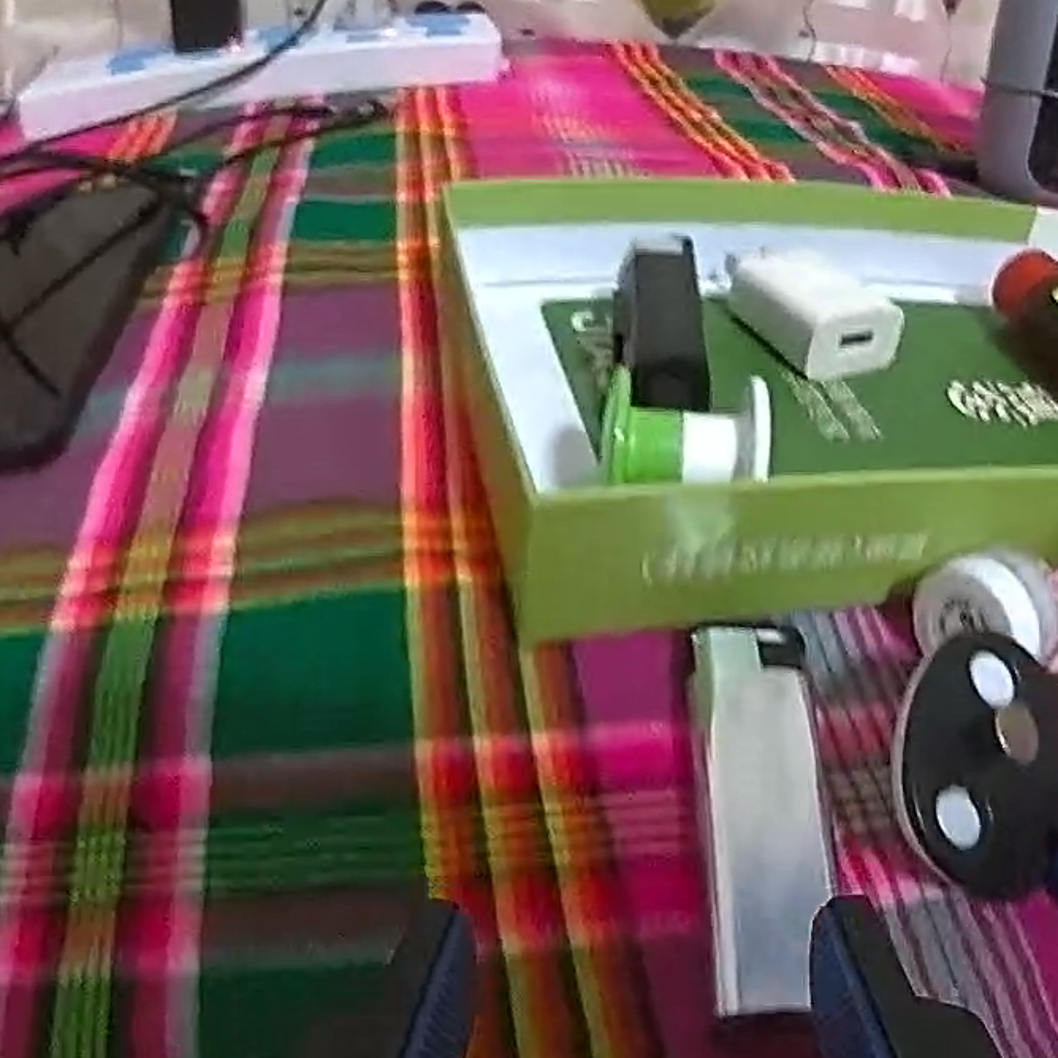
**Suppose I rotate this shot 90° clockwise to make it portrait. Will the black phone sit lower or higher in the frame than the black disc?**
higher

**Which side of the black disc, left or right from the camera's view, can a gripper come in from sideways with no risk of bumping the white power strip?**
right

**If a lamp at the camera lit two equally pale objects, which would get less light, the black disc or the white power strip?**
the white power strip

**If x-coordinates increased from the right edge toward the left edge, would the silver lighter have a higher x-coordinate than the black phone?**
no

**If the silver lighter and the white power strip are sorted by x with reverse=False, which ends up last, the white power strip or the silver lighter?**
the silver lighter

